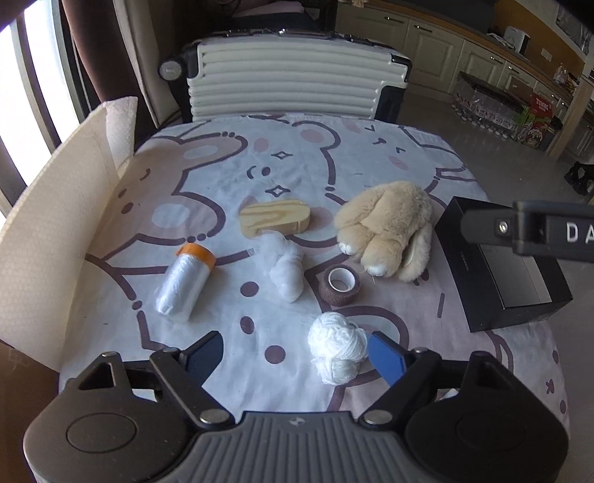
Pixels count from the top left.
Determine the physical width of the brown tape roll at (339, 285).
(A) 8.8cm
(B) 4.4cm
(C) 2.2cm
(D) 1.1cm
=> B
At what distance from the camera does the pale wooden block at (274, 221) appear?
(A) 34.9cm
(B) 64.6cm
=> A
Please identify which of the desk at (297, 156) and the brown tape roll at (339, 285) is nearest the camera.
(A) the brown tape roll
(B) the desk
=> A
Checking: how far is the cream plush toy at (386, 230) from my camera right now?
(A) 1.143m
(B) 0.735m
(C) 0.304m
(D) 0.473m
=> C
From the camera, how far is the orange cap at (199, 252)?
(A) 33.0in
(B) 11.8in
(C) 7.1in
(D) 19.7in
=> B
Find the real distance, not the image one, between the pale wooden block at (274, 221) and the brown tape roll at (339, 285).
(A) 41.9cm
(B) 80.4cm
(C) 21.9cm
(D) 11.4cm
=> D
